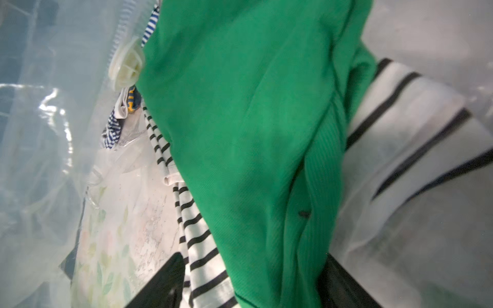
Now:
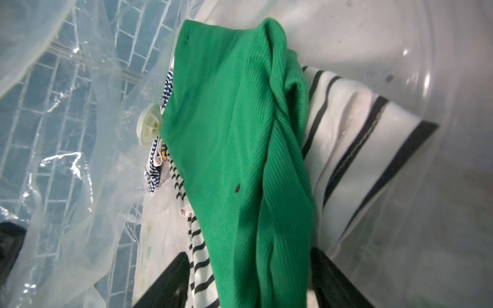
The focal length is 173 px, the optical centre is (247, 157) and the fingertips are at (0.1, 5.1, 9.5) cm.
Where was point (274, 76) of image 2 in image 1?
[342, 49]
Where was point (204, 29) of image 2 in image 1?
out of view
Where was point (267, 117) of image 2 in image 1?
[327, 97]
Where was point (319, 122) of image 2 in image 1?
[379, 116]
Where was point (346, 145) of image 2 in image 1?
[415, 148]
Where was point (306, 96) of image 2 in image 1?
[368, 82]
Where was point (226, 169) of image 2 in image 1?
[239, 142]
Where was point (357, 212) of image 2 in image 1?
[397, 210]
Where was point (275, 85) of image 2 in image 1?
[342, 59]
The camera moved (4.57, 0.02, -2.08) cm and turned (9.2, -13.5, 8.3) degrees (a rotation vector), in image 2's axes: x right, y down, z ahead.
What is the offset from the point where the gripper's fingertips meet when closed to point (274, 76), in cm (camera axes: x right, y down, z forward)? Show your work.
Match in image 1: (342, 49)
Lens distortion: small
Without the rotation = (342, 49) rotated by (-9.2, 13.5, -8.3) degrees = (374, 55)
Parallax in x = 374 - 274 = 100 px
Pixels from centre = 374 - 247 = 127 px
Depth = (focal length * move right - pixels from centre * move ahead) / parallax = (173 * 4.57 - 127 * (-2.08)) / 100 = (790.61 - (-264.16)) / 100 = 1054.77 / 100 = 10.5 cm
Right of the camera ~ 1.7 cm
Down from the camera ~ -4.6 cm
From the fingertips = (right, down, depth) - fingertips = (1.7, -4.6, 10.5) - (0.1, 5.1, 9.5) = (1.6, -9.7, 1.0) cm
Is that point where the fingertips would close? no
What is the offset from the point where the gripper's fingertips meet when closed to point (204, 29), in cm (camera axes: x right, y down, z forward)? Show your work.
Match in image 1: out of view, so can't triangulate
Depth ~ 21.3 cm
Right of the camera ~ -5.4 cm
Down from the camera ~ -14.8 cm
From the fingertips = (right, down, depth) - fingertips = (-5.4, -14.8, 21.3) - (0.1, 5.1, 9.5) = (-5.5, -19.9, 11.8) cm
Is that point where the fingertips would close? no
